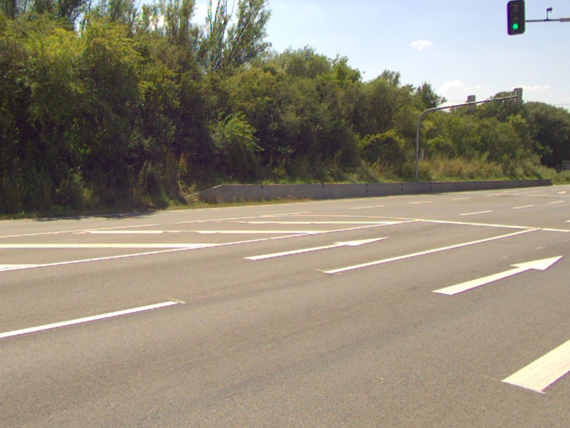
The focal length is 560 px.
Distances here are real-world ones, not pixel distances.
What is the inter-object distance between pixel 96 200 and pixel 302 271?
14400 mm

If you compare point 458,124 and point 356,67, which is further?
point 458,124

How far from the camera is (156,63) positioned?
26045 millimetres

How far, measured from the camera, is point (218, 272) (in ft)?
26.4

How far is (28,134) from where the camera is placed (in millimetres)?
21114

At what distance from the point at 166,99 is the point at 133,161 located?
438cm

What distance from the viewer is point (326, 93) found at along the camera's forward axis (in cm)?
3719

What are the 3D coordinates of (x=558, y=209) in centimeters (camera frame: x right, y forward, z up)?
(981, 2261, 24)

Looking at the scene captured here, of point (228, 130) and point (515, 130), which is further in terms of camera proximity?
point (515, 130)

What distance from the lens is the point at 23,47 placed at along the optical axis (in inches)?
731

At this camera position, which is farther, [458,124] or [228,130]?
[458,124]

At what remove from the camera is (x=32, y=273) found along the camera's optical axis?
7493mm

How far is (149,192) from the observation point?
2315 cm

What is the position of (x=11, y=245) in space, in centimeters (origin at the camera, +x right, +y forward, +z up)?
(-503, 974, -59)

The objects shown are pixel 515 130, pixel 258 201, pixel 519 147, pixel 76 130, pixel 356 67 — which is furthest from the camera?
pixel 519 147

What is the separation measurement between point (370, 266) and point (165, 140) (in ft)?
62.2

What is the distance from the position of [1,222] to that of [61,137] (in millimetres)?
7518

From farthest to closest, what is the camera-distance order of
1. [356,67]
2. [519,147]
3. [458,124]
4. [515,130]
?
[519,147] → [515,130] → [458,124] → [356,67]

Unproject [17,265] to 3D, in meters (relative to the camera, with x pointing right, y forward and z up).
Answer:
(-3.90, 7.75, -0.74)

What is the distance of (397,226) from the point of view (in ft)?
49.0

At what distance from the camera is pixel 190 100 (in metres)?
28.0

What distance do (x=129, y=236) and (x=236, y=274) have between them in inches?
178

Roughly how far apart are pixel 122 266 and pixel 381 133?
119 feet
